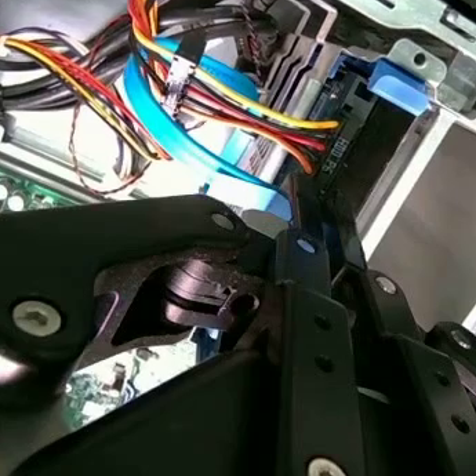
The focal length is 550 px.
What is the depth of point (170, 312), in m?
0.109
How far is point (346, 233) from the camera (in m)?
0.143
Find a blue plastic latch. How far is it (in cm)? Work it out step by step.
Location: (396, 86)
Endpoints: (372, 73), (429, 102)
Size in pixels = √((429 − 372)² + (102 − 73)²) = 64 px
True size ≈ 1.7 cm
Depth = focal length × true size ÷ size in pixels = 550 × 1.7 ÷ 64 = 14.6 cm
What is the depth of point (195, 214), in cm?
11.0
